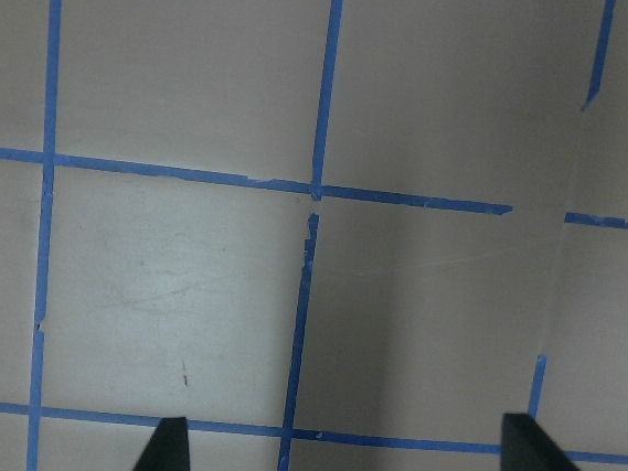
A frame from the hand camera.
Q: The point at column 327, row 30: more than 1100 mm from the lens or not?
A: no
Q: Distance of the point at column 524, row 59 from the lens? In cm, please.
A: The depth of the point at column 524, row 59 is 46.6 cm.
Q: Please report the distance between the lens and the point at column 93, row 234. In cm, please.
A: Along the camera's viewing axis, the point at column 93, row 234 is 45.9 cm out.
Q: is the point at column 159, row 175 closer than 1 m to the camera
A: yes
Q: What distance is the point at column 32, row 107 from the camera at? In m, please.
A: The point at column 32, row 107 appears at a camera distance of 0.441 m.
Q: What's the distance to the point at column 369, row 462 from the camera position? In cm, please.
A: The depth of the point at column 369, row 462 is 50.5 cm.
